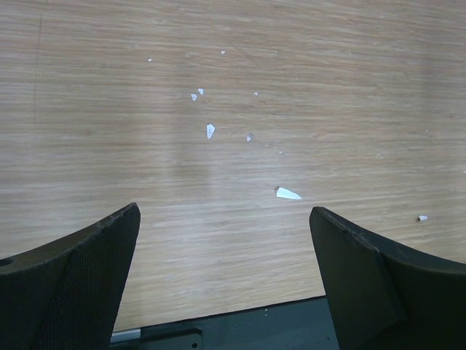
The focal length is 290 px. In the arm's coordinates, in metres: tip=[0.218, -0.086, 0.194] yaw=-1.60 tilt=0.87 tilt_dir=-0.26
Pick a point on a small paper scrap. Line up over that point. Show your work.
Small paper scrap: pixel (282, 192)
Spot straight below the gripper: (186, 186)
Gap right in the image ≈ 0.119 m
Gap up in the image ≈ -0.012 m
Image right, in the arm's axes = (cos(yaw), sin(yaw)) = (cos(-1.60), sin(-1.60)) = (-0.029, -1.000)
Image up, in the arm's axes = (-sin(yaw), cos(yaw)) = (1.000, -0.029)
Move = gap right · image right + gap up · image up = 0.119 · (-0.029, -1.000) + (-0.012) · (1.000, -0.029) = (-0.015, -0.119) m
New position = tip + move = (0.218, -0.086) + (-0.015, -0.119) = (0.203, -0.205) m
Distance to move = √((-0.015)² + (-0.119)²) = 0.120 m
Lined up before the move (within 0.02 m)? 0.120 ≥ 0.02, so no
